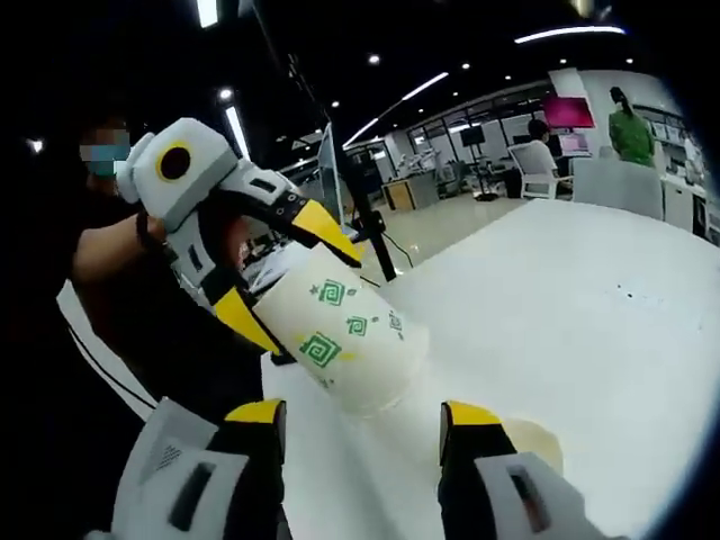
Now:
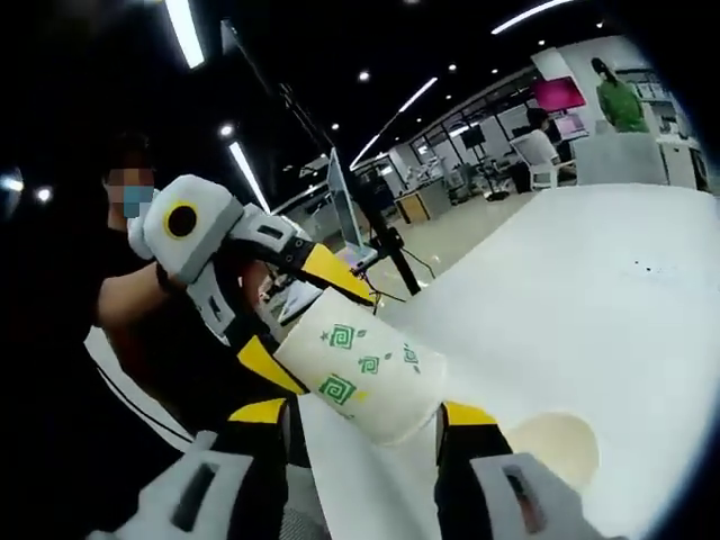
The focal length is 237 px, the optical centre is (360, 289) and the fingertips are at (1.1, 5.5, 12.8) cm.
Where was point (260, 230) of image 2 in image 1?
[253, 182]
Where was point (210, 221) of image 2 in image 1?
[204, 167]
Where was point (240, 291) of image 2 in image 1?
[222, 245]
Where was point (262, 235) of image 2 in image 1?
[255, 188]
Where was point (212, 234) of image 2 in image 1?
[202, 181]
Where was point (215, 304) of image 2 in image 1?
[195, 253]
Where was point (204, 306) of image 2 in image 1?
[182, 255]
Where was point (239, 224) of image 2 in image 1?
[231, 175]
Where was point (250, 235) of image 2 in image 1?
[242, 187]
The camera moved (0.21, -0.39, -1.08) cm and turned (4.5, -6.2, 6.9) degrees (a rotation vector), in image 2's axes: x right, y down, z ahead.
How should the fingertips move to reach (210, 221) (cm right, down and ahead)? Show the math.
In image 1: (204, 167)
Lens distortion: too large to triangulate
Depth by eye ~ 14.2 cm
Right of the camera ~ -10.9 cm
Down from the camera ~ -5.0 cm
From the fingertips = (right, down, depth) - fingertips = (-10.9, -5.0, 14.2) - (1.1, 5.5, 12.8) = (-12.0, -10.5, 1.4) cm
Would the fingertips close on that exact spot? no
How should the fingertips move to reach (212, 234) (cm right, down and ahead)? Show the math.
In image 1: (202, 181)
Lens distortion: too large to triangulate
Depth by eye ~ 14.9 cm
Right of the camera ~ -11.2 cm
Down from the camera ~ -4.1 cm
From the fingertips = (right, down, depth) - fingertips = (-11.2, -4.1, 14.9) - (1.1, 5.5, 12.8) = (-12.3, -9.6, 2.1) cm
Would the fingertips close on that exact spot? no
